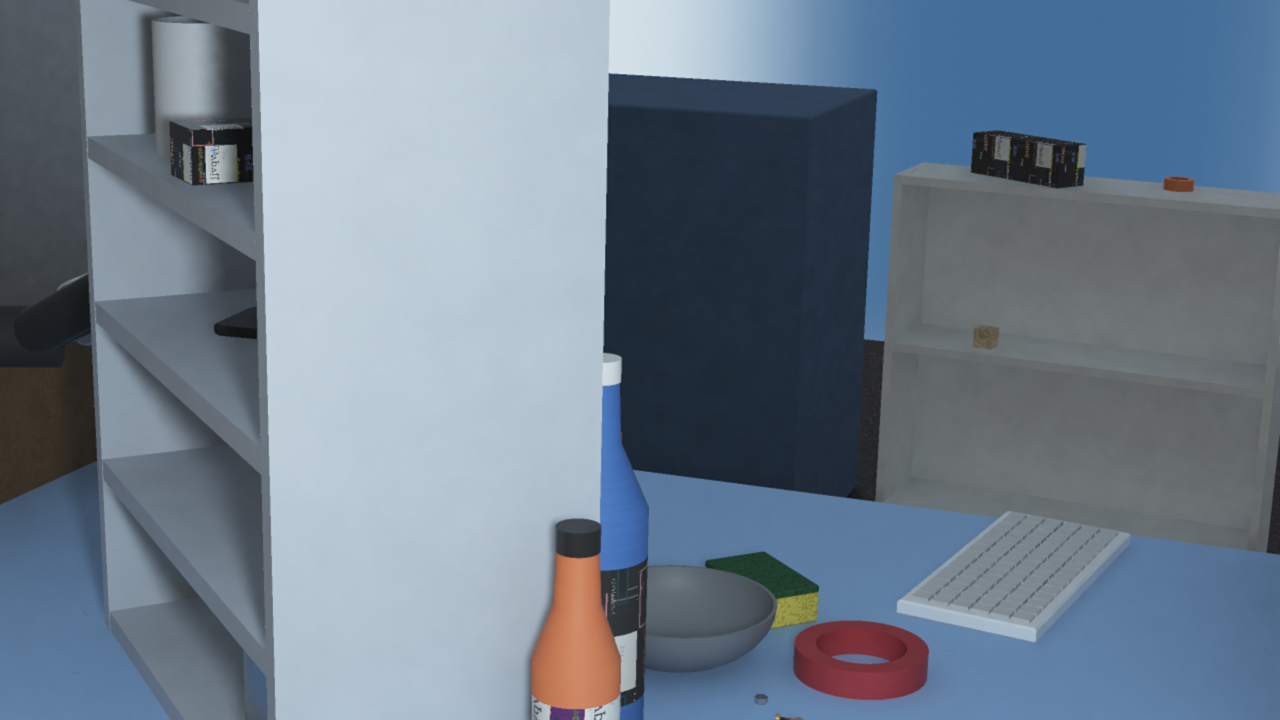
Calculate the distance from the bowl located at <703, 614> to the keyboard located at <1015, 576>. Close to 0.31 m.
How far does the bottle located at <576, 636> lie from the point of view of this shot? Around 1.25 m.
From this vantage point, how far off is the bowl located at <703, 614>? Depth: 1.69 m.
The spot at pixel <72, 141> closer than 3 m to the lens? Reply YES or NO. NO
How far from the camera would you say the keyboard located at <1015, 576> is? Looks like 1.79 m.
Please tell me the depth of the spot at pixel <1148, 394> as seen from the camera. About 3.42 m from the camera.
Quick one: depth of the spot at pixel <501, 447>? That's 1.26 m.
